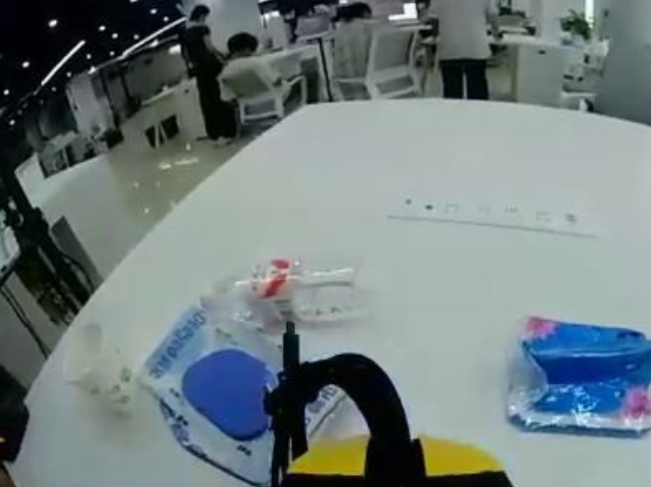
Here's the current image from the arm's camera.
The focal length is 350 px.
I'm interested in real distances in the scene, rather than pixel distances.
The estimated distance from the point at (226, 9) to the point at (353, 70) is 3.65 m.
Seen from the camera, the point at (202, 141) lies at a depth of 3.93 m.
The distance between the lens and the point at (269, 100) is 2.63 m.
